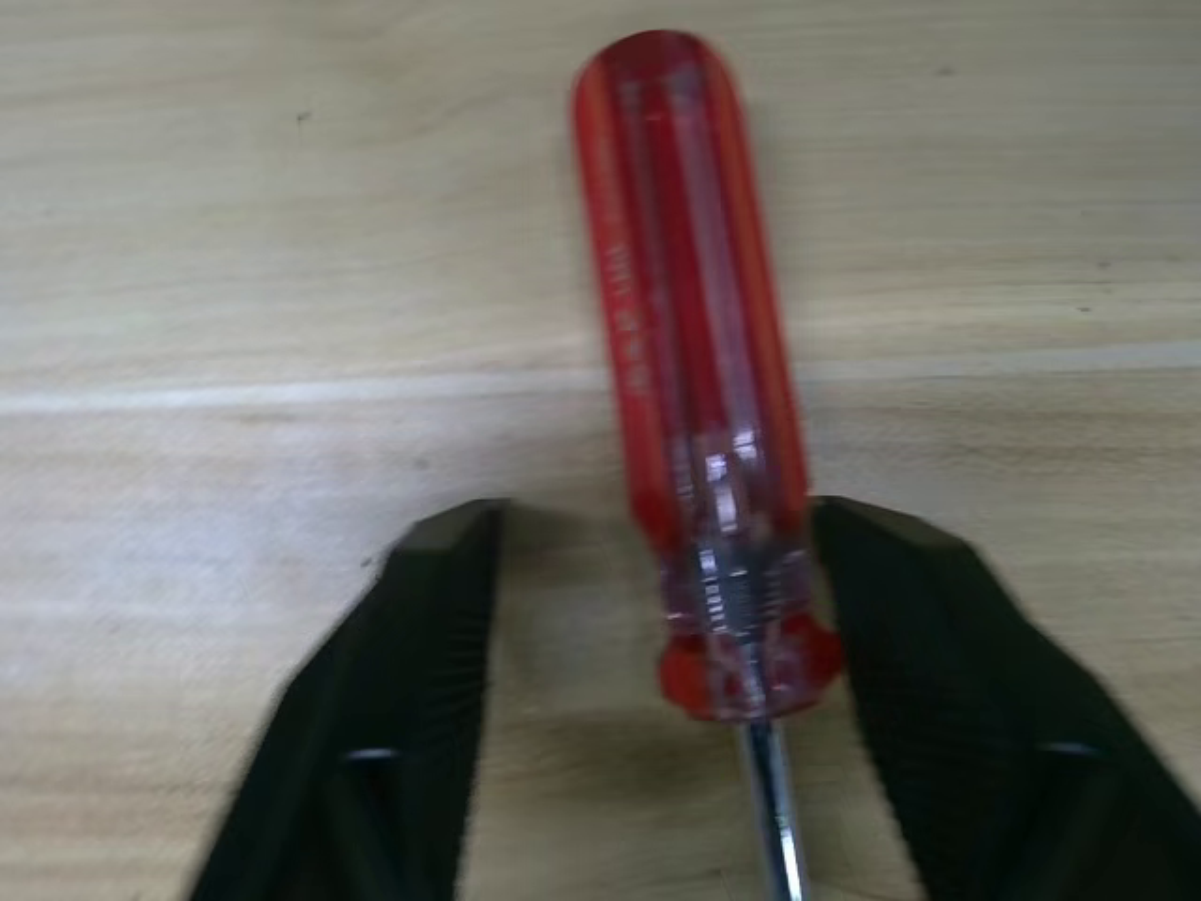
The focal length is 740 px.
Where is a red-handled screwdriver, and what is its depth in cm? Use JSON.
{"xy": [715, 458], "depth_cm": 9.2}
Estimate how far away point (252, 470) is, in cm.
11.1
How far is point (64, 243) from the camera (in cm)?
11.7
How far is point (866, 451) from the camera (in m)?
0.112
